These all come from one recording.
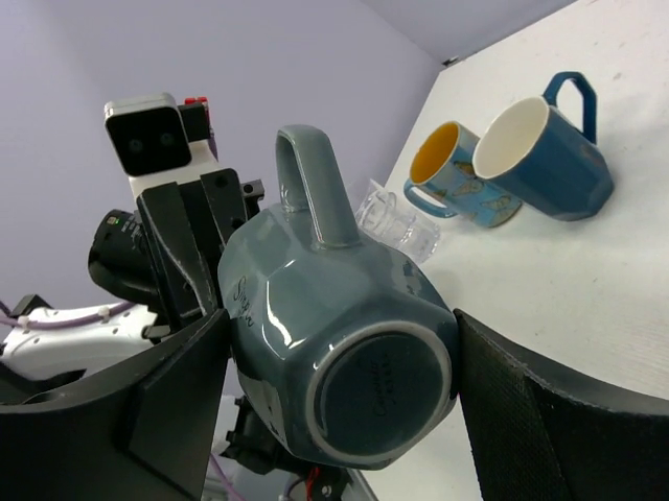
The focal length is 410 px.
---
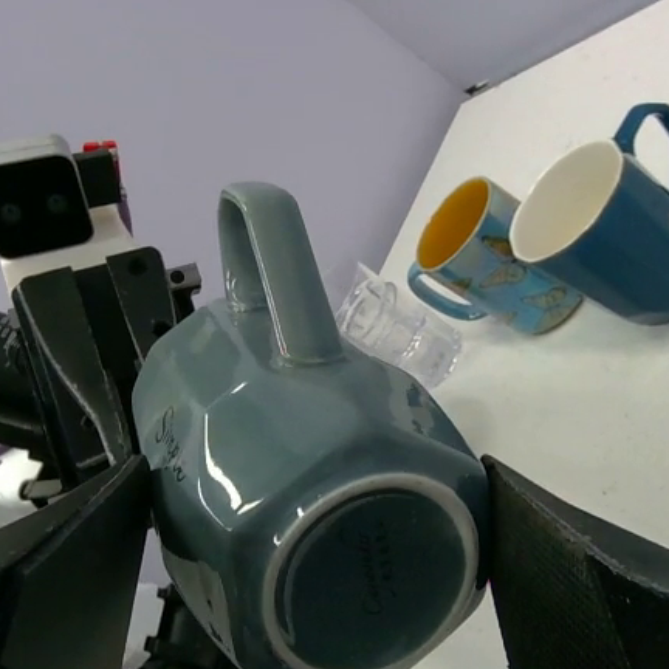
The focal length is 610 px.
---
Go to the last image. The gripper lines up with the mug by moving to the right.
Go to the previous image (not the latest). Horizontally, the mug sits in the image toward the right.
